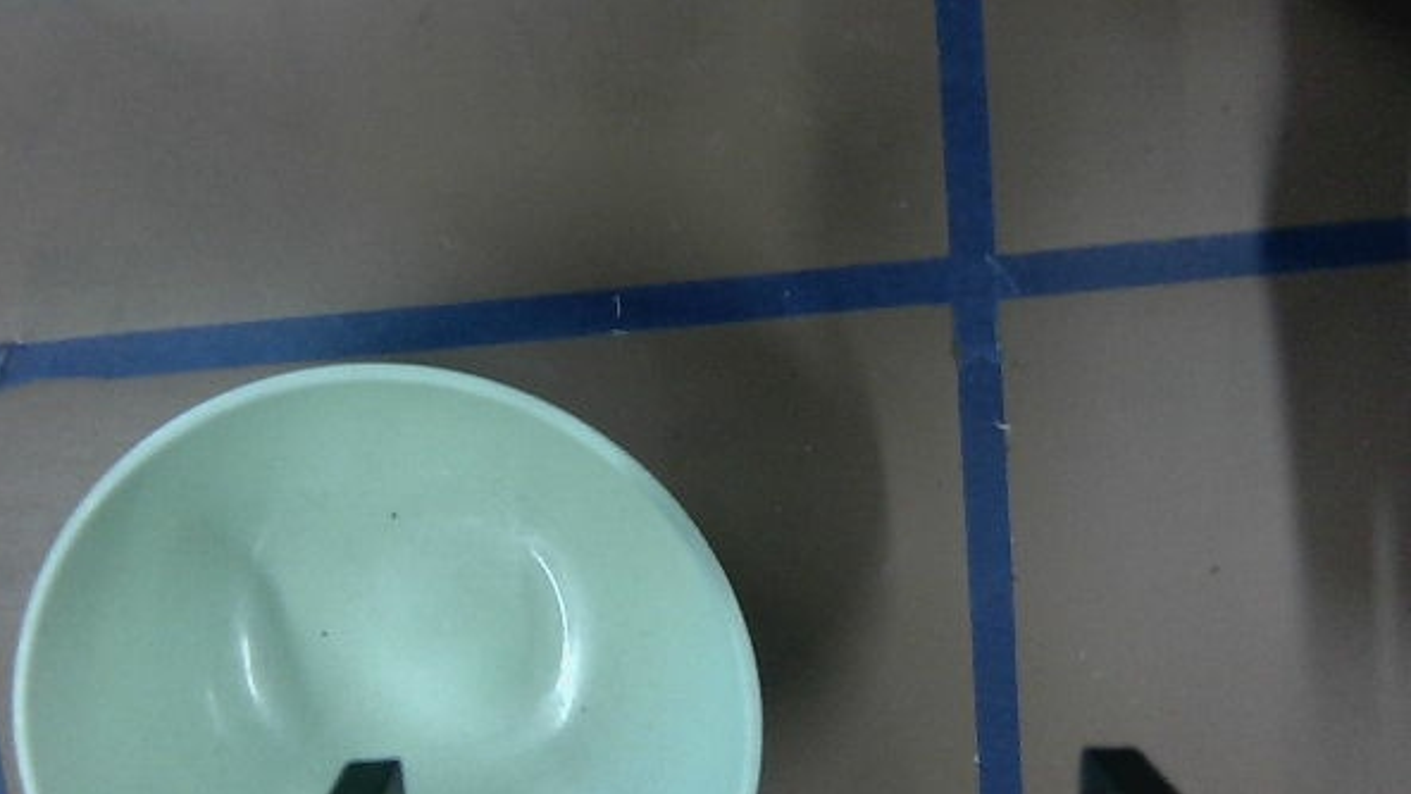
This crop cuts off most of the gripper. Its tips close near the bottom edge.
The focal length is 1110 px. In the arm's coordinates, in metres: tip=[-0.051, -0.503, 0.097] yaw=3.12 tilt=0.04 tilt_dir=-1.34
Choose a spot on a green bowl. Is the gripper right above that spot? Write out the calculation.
Green bowl: pixel (380, 559)
Going straight down, the gripper lands at: (722, 690)
Error right in the picture ≈ -0.073 m
Error up in the picture ≈ 0.013 m
Picture right, in the arm's axes = (cos(yaw), sin(yaw)) = (cos(3.12), sin(3.12)) = (-1.000, 0.022)
Picture up, in the arm's axes = (-sin(yaw), cos(yaw)) = (-0.022, -1.000)
Move = error right · picture right + error up · picture up = -0.073 · (-1.000, 0.022) + 0.013 · (-0.022, -1.000) = (0.073, -0.015) m
Target = tip + move = (-0.051, -0.503) + (0.073, -0.015) = (0.022, -0.518) m
Length of the move = √(0.073² + (-0.015)²) = 0.075 m
Lined up (within 0.02 m)? 0.075 ≥ 0.02, so no
